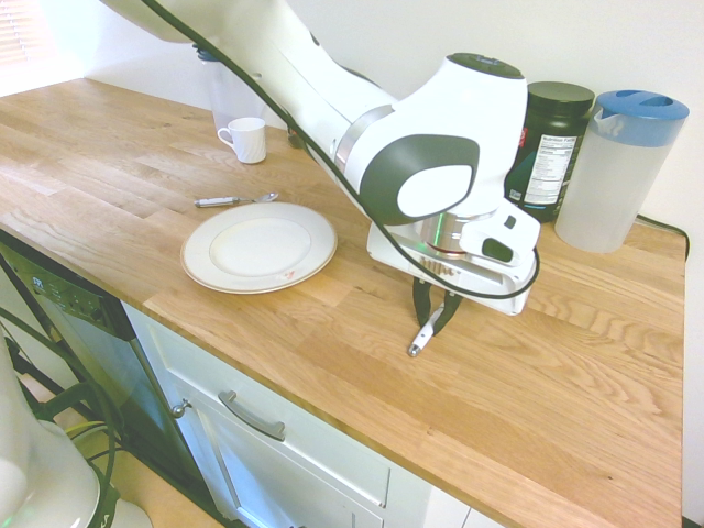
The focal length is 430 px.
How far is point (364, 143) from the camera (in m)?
0.340
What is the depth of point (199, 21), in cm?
22.5
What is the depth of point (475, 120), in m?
0.349
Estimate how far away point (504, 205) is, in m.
0.453
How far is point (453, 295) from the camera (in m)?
0.519
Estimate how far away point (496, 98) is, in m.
0.345
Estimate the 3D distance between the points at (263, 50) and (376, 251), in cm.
27.1
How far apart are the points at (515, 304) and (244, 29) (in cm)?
36.3
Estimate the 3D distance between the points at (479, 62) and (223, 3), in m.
0.208
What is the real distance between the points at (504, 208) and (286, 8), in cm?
27.5
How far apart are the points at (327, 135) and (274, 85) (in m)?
0.060
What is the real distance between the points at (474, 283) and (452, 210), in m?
0.106
